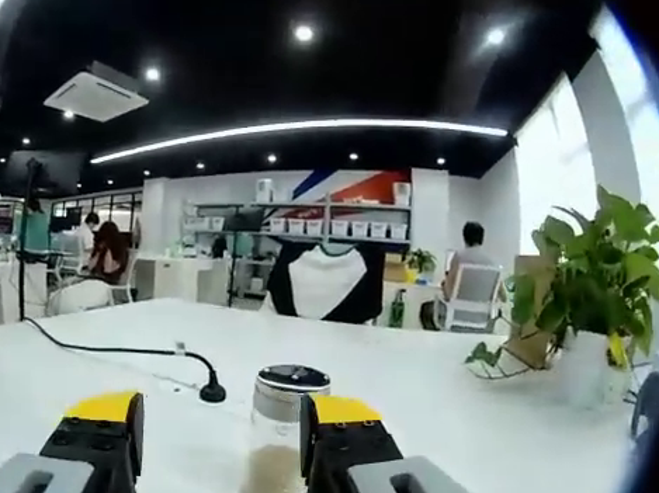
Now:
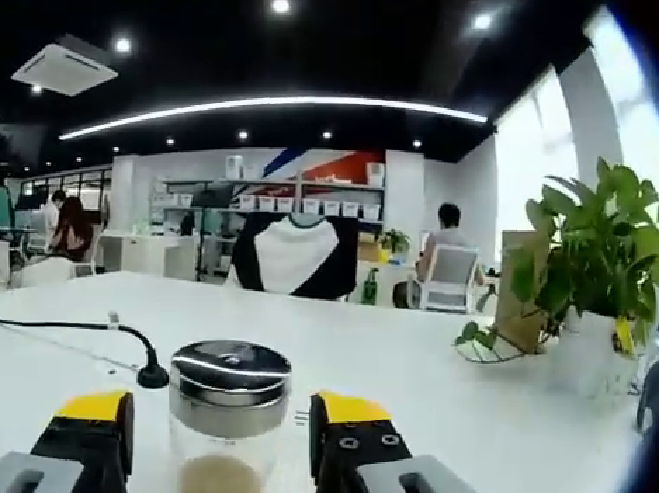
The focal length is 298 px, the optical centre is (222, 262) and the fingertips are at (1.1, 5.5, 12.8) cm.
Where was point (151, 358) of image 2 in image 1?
[211, 378]
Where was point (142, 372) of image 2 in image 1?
[205, 389]
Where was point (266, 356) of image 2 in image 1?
[313, 374]
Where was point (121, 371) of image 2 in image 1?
[184, 389]
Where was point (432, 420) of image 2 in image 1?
[441, 431]
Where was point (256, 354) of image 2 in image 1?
[308, 373]
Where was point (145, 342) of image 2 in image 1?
[207, 365]
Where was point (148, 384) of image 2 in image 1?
[209, 398]
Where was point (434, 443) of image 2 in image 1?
[440, 450]
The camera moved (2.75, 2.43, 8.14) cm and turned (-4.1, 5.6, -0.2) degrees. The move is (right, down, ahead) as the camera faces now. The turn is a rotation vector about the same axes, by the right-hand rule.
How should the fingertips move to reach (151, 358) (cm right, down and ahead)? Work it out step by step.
In image 1: (211, 378)
Lens distortion: too large to triangulate
Depth by eye ≈ 30.8 cm
Right of the camera ≈ -7.8 cm
Down from the camera ≈ 10.6 cm
From the fingertips = (right, down, depth) - fingertips = (-7.8, 10.6, 30.8) - (1.1, 5.5, 12.8) = (-8.9, 5.1, 18.0) cm
Between the fingers? no
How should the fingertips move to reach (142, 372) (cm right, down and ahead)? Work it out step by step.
In image 1: (205, 389)
Lens distortion: too large to triangulate
Depth by eye ≈ 30.7 cm
Right of the camera ≈ -8.9 cm
Down from the camera ≈ 12.4 cm
From the fingertips = (right, down, depth) - fingertips = (-8.9, 12.4, 30.7) - (1.1, 5.5, 12.8) = (-10.0, 6.9, 17.9) cm
Between the fingers? no
